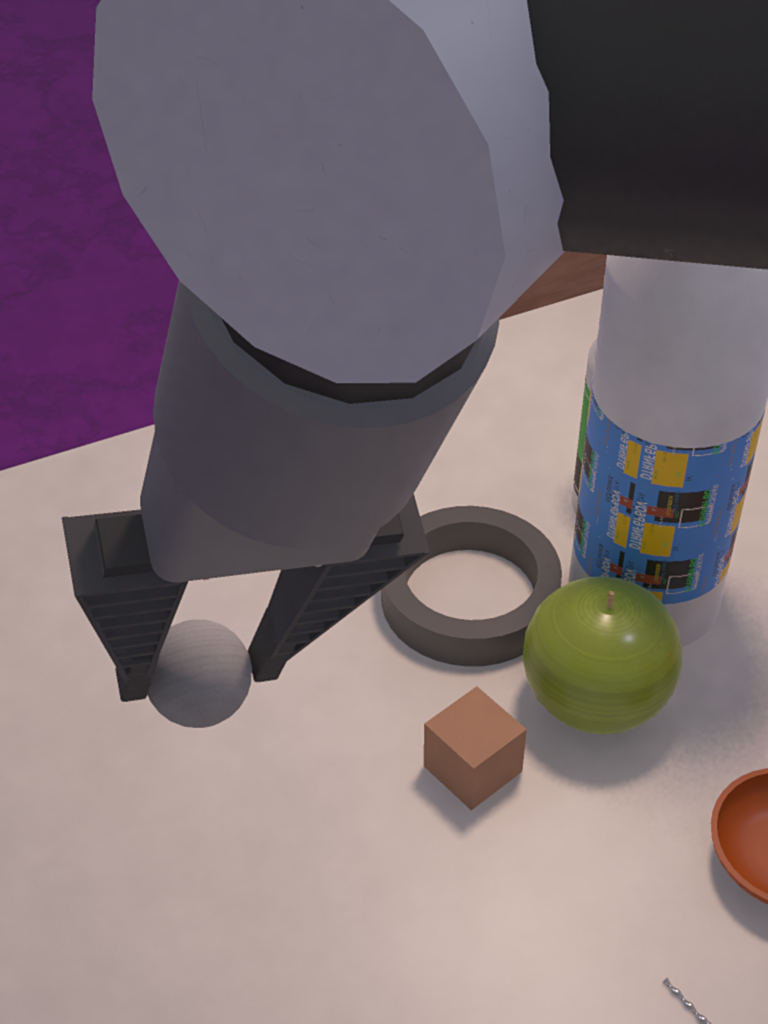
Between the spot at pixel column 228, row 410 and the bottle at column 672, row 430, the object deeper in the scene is the bottle at column 672, row 430.
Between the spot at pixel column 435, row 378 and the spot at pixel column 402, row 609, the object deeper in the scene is the spot at pixel column 402, row 609.
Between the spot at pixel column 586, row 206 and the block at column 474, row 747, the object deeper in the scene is the block at column 474, row 747.
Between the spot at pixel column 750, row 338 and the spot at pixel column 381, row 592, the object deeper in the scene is the spot at pixel column 381, row 592.
